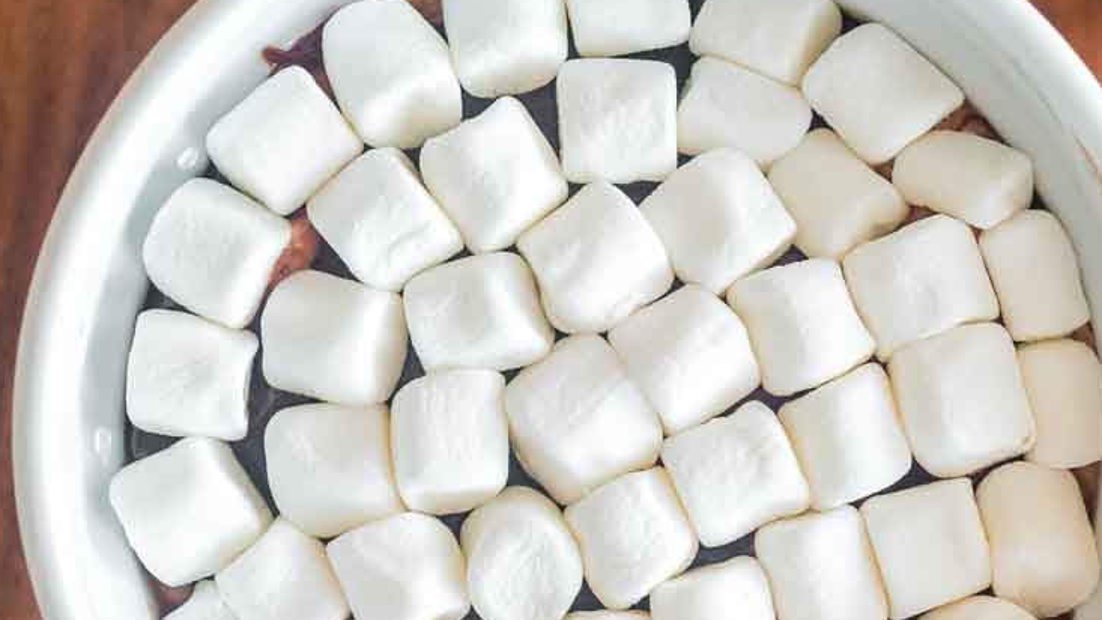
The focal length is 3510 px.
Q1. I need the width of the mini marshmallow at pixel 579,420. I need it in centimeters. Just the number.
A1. 1.6

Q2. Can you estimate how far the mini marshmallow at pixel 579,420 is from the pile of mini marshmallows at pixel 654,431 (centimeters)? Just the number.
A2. 0.9

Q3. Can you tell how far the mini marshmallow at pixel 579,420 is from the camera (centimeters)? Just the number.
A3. 40.0

